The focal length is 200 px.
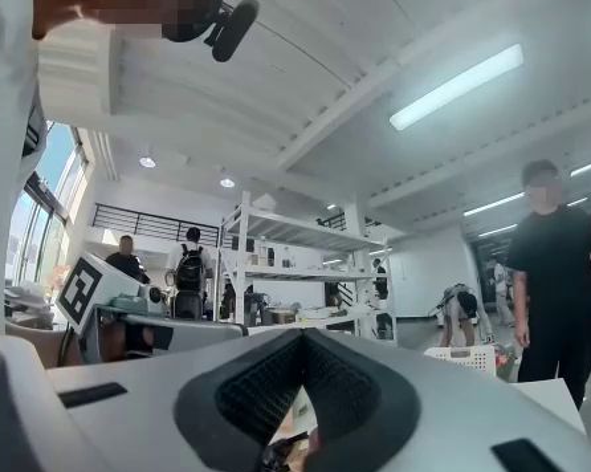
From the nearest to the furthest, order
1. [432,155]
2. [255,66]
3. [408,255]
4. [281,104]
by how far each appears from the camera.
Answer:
1. [255,66]
2. [281,104]
3. [432,155]
4. [408,255]

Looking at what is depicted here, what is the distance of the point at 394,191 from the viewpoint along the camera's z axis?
3270mm

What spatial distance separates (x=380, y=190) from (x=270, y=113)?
7.981 ft

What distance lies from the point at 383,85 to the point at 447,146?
162.8 centimetres

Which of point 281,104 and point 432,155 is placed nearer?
point 281,104

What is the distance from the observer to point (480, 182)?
114.45 inches

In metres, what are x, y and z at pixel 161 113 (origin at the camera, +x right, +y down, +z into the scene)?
(-1.492, -1.331, 1.752)

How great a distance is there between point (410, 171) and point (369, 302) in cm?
213.6

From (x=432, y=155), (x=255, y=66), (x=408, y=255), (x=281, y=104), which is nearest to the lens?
(x=255, y=66)

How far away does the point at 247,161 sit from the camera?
7.597ft

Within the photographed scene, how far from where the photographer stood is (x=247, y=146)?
2378 mm

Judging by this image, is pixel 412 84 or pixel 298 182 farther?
pixel 298 182

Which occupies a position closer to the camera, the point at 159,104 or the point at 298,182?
the point at 159,104

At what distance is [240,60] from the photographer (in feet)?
4.299

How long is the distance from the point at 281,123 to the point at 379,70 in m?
1.148

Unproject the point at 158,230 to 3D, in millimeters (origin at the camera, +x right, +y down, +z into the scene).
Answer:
(-4996, -188, 6516)

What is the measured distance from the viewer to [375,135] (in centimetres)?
216.3

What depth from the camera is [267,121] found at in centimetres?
199.9

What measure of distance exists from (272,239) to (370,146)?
173.3cm

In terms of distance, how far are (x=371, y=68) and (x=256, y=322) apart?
2.290m

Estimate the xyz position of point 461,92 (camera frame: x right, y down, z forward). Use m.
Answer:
(1.290, -1.119, 1.052)

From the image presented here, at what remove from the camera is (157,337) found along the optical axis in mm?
144

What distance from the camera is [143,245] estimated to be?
20.083ft
